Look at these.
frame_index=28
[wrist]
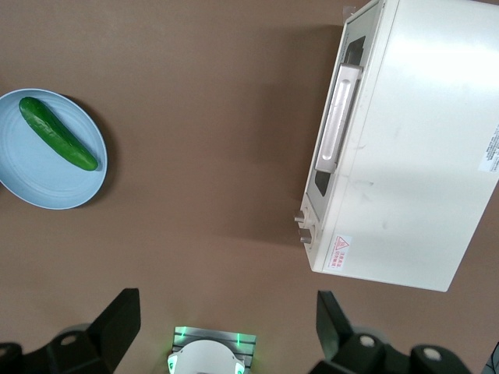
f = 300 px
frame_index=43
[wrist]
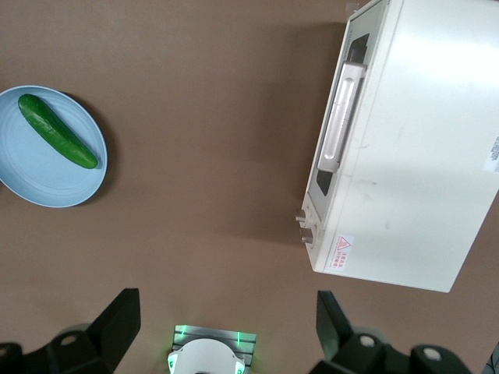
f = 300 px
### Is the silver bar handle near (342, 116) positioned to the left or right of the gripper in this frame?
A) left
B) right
B

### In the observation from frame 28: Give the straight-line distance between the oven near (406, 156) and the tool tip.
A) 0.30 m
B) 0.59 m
A

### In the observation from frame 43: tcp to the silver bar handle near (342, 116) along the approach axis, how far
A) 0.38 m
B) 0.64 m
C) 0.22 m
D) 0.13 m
C

